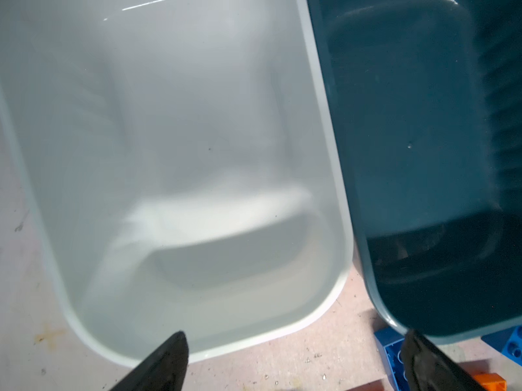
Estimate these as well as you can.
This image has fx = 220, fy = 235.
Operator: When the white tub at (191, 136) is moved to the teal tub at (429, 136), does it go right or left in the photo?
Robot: right
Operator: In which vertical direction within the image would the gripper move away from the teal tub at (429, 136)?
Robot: down
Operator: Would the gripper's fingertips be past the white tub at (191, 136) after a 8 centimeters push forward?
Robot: No
